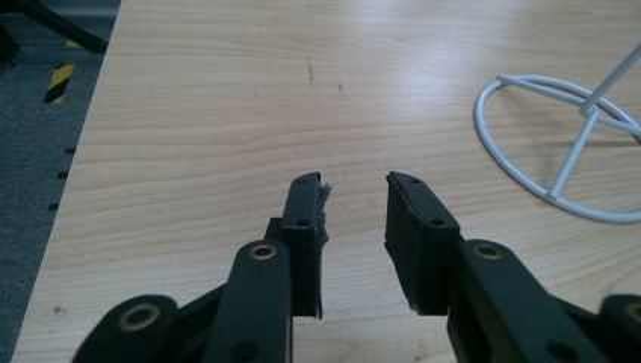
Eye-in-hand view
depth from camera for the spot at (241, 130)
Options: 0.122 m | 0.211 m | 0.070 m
0.211 m
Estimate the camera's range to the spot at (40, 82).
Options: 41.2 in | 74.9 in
41.2 in
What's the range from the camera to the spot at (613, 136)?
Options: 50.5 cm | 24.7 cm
24.7 cm
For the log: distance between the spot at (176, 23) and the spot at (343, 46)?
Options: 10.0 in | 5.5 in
5.5 in
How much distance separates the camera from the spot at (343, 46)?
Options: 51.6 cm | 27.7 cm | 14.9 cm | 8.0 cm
27.7 cm
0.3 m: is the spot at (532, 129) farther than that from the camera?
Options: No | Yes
No
